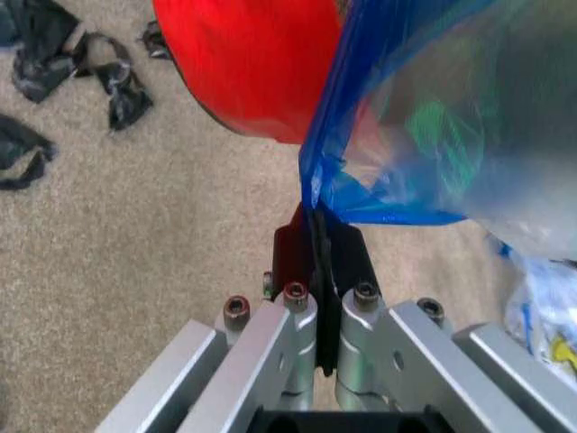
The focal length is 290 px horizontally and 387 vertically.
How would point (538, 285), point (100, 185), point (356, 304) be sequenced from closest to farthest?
point (356, 304), point (100, 185), point (538, 285)

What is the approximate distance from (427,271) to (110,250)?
0.559 m

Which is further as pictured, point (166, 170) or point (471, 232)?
point (471, 232)

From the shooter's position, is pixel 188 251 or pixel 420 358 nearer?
pixel 420 358

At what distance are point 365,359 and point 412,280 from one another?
0.532 metres

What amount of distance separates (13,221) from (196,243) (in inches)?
6.91

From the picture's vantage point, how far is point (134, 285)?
0.325 meters

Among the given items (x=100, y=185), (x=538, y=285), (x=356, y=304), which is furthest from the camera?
(x=538, y=285)

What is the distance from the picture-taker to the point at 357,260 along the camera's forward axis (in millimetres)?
108

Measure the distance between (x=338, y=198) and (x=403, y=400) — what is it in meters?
0.071

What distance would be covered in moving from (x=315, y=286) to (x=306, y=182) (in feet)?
0.137

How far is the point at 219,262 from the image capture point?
15.01 inches

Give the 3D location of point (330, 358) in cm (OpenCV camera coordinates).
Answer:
(1.5, 3.7, 10.3)

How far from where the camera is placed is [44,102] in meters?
0.315

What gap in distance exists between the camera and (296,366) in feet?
0.296

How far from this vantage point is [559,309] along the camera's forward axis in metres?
0.666

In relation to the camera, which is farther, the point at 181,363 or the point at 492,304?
the point at 492,304

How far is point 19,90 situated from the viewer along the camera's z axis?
0.305 metres

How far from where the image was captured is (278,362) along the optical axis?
0.247 ft

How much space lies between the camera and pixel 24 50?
312mm

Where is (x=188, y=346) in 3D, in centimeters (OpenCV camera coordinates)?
(-2.5, 2.4, 7.4)

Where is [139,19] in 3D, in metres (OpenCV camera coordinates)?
(-0.198, -0.200, 0.389)

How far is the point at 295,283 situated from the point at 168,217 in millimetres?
304
